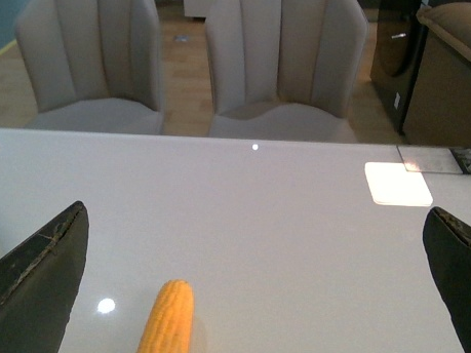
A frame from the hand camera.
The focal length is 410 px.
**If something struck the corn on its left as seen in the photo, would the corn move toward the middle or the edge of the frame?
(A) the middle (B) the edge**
(A)

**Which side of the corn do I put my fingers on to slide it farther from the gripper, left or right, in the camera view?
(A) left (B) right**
(B)

